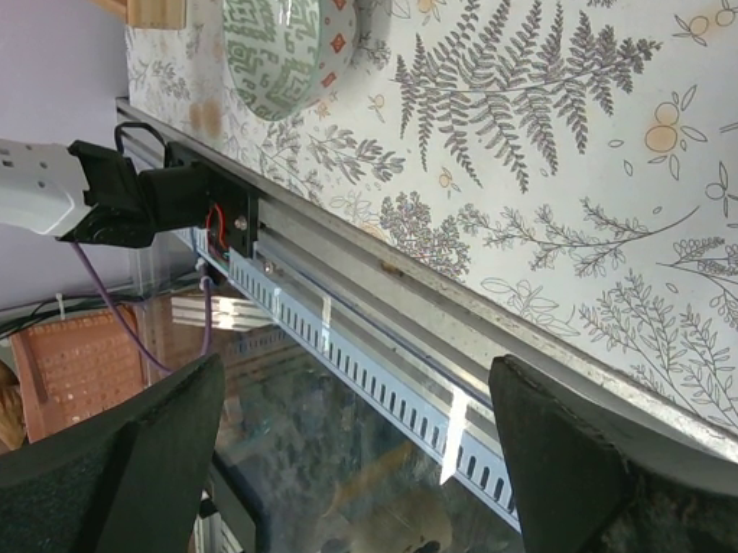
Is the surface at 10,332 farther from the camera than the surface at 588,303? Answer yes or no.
yes
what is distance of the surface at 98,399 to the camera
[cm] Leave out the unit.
89.8
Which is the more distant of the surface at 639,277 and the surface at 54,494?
surface at 639,277
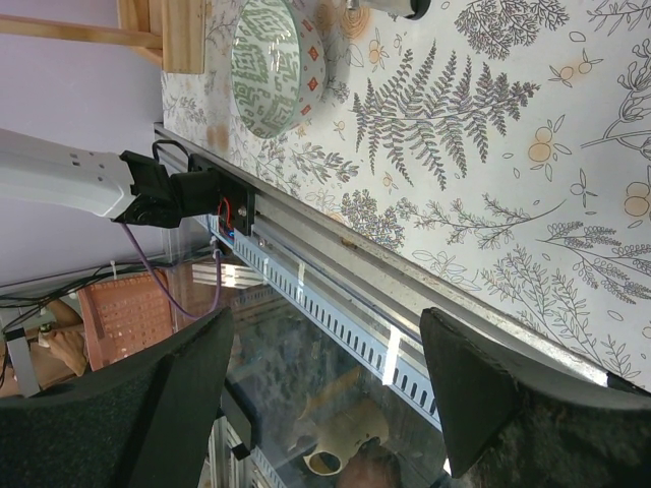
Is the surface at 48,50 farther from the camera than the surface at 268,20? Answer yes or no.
yes
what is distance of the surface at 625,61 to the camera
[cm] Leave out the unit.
19.5
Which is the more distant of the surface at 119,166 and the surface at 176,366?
surface at 119,166
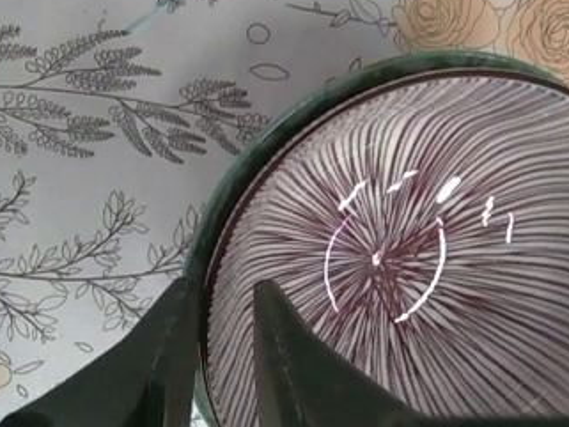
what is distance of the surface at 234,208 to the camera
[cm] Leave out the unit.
15.3
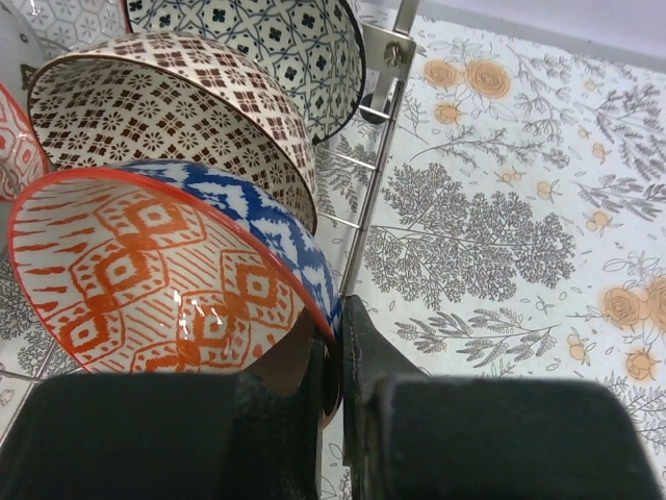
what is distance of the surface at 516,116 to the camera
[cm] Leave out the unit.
32.6
